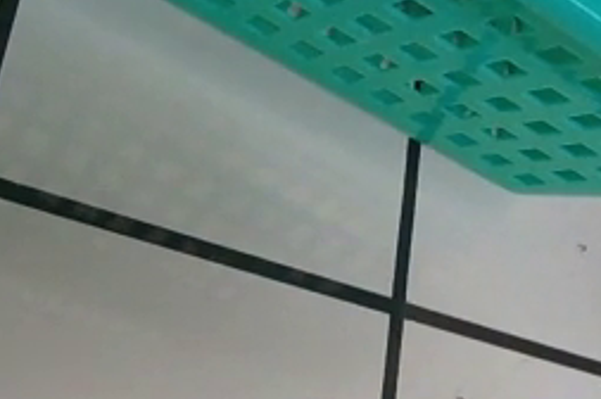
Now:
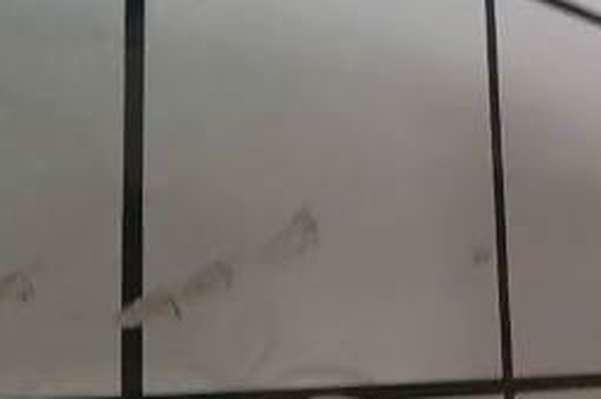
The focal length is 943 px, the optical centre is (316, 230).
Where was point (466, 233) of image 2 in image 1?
out of view
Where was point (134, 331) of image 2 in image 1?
out of view
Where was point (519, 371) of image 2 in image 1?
out of view
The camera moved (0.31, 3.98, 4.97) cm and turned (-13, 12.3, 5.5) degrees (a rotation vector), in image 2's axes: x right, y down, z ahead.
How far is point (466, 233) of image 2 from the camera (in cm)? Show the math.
In image 1: out of view, so can't triangulate
Depth ≈ 21.3 cm
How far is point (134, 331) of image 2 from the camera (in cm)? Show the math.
In image 1: out of view, so can't triangulate
Depth ≈ 15.3 cm
